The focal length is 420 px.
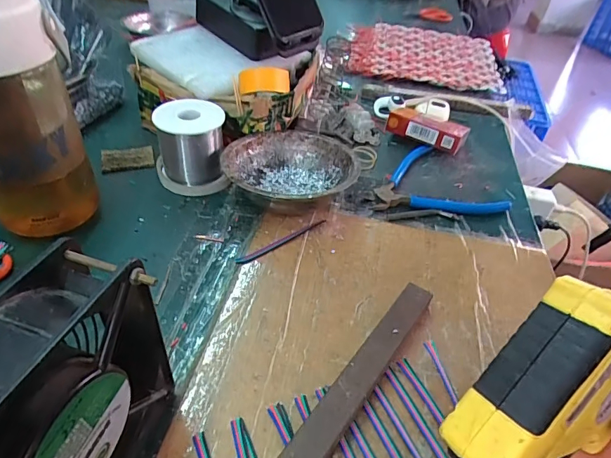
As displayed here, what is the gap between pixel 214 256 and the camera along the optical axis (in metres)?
0.35

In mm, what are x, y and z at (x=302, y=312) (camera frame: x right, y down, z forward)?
(-2, 62, 311)

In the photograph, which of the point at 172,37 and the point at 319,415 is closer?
the point at 319,415

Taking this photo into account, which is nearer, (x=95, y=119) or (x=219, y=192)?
(x=219, y=192)

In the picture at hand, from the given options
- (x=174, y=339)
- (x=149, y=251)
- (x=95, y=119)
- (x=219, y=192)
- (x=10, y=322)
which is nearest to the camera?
(x=10, y=322)

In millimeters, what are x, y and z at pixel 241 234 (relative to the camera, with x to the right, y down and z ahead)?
(-57, 5, 375)

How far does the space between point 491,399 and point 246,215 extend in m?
0.28

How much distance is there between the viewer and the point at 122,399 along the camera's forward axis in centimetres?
20.3

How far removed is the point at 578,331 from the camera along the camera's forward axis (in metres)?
0.15

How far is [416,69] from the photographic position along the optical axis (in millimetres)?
692

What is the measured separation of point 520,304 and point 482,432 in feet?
0.71

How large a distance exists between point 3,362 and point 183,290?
181 mm

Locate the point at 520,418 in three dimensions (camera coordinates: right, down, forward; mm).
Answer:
(73, 64, 143)

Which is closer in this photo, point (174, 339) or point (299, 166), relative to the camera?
point (174, 339)

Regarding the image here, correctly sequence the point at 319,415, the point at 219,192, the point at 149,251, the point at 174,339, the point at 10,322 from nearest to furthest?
the point at 10,322, the point at 319,415, the point at 174,339, the point at 149,251, the point at 219,192

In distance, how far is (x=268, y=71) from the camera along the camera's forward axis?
1.409 ft

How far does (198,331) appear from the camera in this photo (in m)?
0.30

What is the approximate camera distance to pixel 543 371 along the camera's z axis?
0.15 metres

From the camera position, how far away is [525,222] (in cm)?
42.1

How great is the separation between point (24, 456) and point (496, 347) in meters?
0.28

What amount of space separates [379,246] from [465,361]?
122 mm

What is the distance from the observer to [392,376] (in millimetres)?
277

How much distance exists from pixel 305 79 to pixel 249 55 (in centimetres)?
7.1
